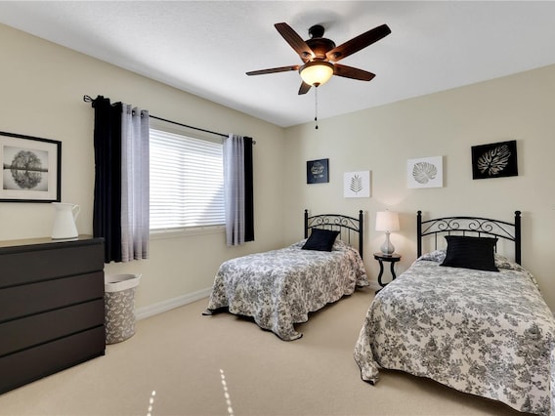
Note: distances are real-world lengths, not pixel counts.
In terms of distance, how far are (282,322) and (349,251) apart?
5.64 feet

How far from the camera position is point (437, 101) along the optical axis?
3.71 m

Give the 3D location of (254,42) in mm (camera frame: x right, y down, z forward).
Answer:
(-207, -1474, 2529)

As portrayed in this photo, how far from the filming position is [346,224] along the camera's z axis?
14.8ft

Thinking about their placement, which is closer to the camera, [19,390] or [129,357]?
[19,390]

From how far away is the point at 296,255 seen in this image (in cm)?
370

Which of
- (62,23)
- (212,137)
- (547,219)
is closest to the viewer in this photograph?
(62,23)

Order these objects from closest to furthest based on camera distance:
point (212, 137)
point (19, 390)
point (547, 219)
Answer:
point (19, 390) → point (547, 219) → point (212, 137)

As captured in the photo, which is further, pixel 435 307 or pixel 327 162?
pixel 327 162

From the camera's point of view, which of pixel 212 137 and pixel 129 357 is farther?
pixel 212 137

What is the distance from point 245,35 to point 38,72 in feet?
6.02

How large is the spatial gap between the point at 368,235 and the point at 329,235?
2.05ft

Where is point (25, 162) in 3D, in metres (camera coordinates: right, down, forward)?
(-2.13, -0.38, 2.38)

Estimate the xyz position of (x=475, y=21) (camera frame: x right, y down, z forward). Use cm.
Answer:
(157, -148, 229)

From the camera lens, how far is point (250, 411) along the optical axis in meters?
1.75

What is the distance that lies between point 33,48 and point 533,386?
4388 mm

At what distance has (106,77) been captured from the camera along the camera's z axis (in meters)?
2.91

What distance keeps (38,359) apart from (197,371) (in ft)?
3.73

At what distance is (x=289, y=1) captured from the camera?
6.71ft

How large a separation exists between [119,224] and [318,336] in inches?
89.2

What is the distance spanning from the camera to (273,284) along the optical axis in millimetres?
2871

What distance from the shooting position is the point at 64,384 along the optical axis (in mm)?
1995

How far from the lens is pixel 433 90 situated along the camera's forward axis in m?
3.64
